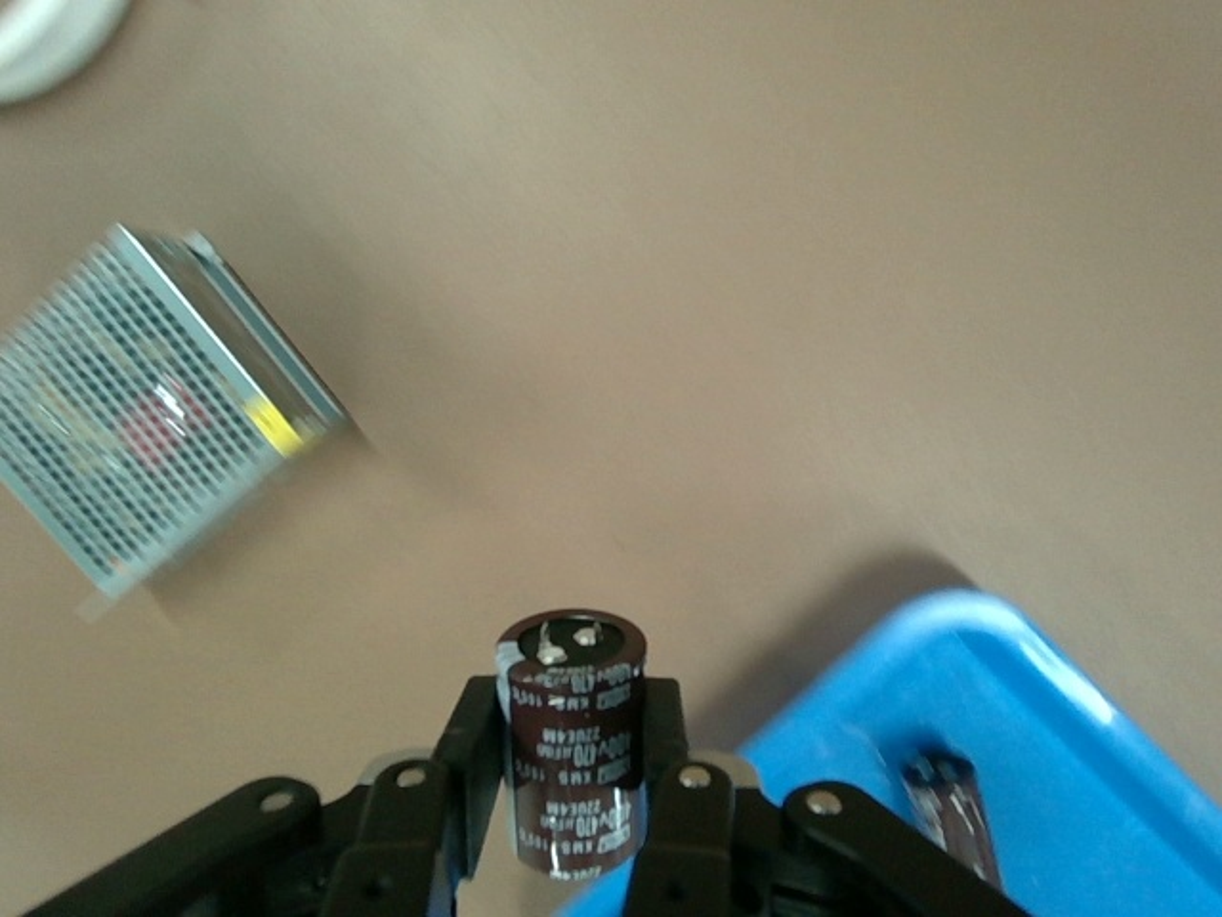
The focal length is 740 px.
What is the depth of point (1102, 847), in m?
0.324
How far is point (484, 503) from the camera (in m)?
0.319
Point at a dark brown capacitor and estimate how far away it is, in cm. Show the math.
Pixel: (573, 669)
Edge pixels: (571, 610), (571, 879)
Apparent span = 879 - 610 = 269 px
Real span: about 5.2 cm
Distance = focal length * real span / apparent span = 740 * 5.2 / 269 = 14.3 cm
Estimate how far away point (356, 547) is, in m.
0.326
